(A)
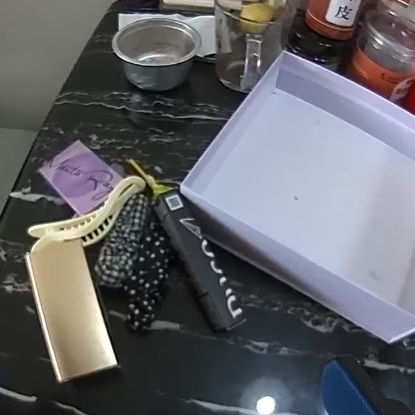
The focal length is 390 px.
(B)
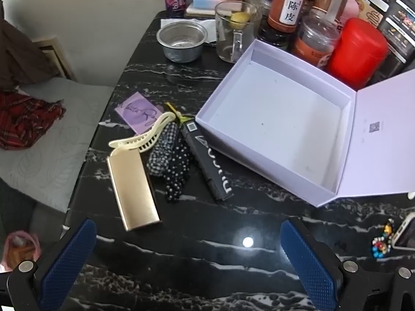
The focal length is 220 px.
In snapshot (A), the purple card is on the left.
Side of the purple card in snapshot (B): left.
